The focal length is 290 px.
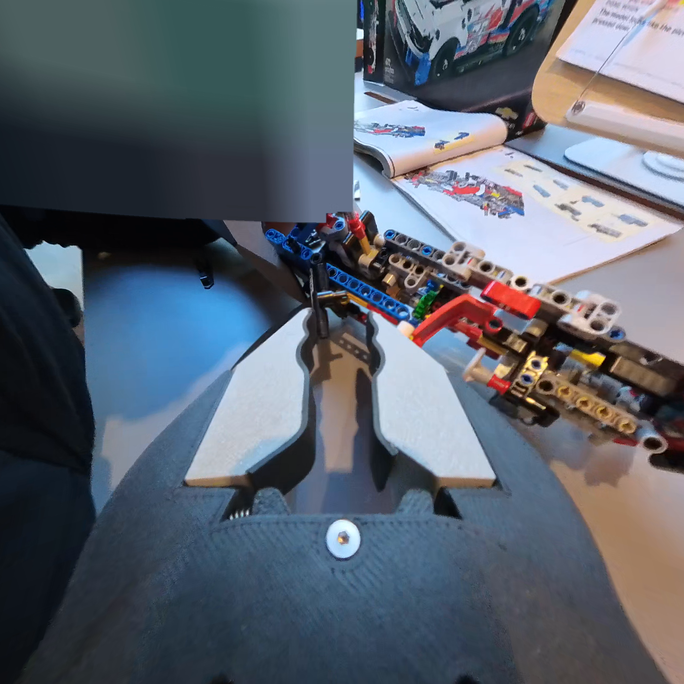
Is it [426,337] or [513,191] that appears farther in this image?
[513,191]

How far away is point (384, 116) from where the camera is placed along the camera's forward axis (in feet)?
1.726

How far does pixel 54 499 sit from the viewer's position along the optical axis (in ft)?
0.510

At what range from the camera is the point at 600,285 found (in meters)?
0.260

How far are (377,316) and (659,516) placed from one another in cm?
19.4

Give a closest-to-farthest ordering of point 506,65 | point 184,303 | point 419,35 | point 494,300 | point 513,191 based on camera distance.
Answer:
point 494,300
point 184,303
point 513,191
point 506,65
point 419,35

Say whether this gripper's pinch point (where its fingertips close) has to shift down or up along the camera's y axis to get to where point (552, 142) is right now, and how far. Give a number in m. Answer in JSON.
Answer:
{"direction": "up", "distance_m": 0.288}

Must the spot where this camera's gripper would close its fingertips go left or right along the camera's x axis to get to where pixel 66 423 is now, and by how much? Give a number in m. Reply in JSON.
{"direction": "left", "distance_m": 0.175}

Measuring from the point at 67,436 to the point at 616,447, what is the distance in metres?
0.345

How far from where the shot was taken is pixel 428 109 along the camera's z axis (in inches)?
20.62

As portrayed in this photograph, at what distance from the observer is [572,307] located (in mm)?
120

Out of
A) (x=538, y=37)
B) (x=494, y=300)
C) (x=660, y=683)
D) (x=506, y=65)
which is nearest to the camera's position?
(x=660, y=683)

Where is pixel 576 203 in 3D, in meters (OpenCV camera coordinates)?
(0.271, -0.161, 0.332)

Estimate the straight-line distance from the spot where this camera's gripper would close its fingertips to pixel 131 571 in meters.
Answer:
0.122

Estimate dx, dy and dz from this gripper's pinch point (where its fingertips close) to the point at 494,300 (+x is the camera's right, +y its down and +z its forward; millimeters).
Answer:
(70, -5, -22)

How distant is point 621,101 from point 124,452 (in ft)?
1.819

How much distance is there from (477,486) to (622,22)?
49.1 cm

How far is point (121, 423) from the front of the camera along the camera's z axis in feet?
0.707

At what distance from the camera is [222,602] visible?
1.67 inches

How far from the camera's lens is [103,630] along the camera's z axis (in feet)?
0.131

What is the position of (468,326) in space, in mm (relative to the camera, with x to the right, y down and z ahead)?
(72, -9, 162)

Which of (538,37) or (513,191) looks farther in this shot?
(538,37)

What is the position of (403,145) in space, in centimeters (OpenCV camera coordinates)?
(8.6, -27.6, 40.3)

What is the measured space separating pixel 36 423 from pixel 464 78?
707mm

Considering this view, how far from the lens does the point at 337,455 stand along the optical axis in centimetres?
19.0

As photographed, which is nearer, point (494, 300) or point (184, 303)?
point (494, 300)
